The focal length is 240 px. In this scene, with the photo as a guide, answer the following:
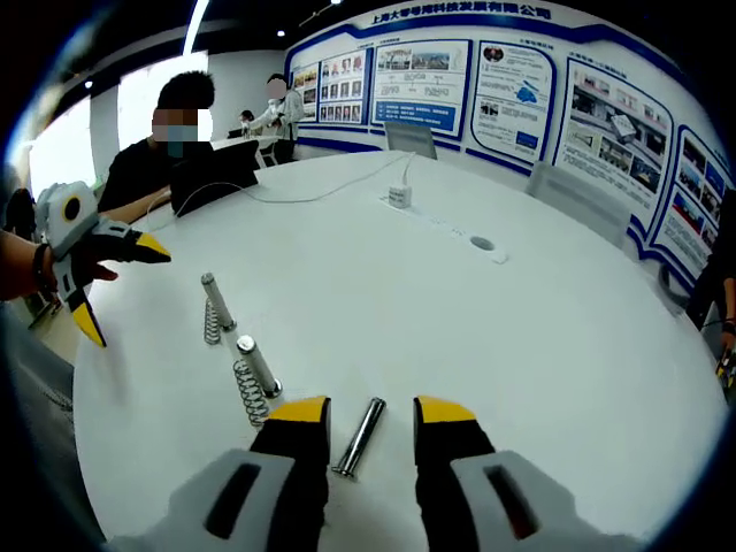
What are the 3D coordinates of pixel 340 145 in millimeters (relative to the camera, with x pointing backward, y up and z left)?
(-2995, 1952, 446)

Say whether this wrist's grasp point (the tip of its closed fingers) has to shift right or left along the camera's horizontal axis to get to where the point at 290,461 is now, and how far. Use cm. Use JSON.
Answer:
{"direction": "left", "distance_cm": 2.9}

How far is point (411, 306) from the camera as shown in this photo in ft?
0.76

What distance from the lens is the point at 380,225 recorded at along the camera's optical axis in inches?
14.22

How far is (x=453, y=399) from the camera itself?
6.20 inches

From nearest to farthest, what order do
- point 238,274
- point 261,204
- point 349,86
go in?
1. point 238,274
2. point 261,204
3. point 349,86

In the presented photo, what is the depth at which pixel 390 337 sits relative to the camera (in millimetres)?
201

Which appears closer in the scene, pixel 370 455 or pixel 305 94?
pixel 370 455

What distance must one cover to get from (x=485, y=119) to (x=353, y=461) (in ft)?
7.42

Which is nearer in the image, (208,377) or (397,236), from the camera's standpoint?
(208,377)

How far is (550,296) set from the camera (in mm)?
259

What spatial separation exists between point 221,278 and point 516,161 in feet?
6.88

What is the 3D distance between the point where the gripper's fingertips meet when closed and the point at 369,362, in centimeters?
5.5

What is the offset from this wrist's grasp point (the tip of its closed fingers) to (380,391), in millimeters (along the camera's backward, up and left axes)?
(-36, -15, -1)

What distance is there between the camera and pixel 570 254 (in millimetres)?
369

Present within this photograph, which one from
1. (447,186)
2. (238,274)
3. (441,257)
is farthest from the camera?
(447,186)

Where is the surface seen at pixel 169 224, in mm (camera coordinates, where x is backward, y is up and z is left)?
(-363, 124, 424)

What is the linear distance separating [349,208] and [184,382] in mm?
358

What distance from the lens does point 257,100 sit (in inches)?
121.27

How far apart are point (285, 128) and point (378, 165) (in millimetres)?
1901

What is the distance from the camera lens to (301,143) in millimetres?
3627

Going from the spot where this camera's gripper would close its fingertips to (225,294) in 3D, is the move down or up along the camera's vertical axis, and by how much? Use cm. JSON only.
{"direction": "up", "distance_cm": 5.0}

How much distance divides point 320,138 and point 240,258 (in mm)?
3772

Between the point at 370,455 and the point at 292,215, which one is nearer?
the point at 370,455

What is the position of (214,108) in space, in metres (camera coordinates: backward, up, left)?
(-2.646, 3.011, 2.710)

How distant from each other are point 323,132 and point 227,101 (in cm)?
202.3

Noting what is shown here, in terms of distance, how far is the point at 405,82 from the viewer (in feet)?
6.01
